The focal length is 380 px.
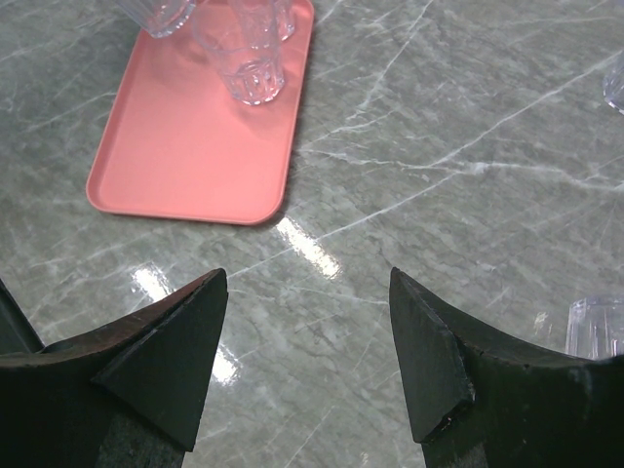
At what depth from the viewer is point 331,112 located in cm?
42.9

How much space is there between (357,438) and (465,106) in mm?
347

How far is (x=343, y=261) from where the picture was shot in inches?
14.65

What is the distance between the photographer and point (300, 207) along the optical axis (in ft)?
1.297

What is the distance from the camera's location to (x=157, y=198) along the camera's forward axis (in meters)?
0.414

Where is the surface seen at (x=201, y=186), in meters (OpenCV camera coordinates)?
(-0.127, -0.049, 0.413)

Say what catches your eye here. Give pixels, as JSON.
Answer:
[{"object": "loose glass", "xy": [595, 327]}]

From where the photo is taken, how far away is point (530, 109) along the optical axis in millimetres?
404

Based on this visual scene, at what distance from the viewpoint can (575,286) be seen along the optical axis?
13.49 inches

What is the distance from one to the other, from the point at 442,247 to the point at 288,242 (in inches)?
5.89

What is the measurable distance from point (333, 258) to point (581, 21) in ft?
1.296

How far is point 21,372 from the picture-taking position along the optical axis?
0.161ft

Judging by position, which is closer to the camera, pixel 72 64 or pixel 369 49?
pixel 369 49

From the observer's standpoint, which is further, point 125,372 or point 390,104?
point 390,104

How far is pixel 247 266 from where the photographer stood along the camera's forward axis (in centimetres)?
38.0

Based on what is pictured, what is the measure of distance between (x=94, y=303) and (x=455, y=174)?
39.0 cm

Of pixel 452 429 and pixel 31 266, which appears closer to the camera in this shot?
pixel 452 429

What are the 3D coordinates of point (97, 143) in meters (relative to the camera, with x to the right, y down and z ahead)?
(-0.261, -0.104, 0.449)
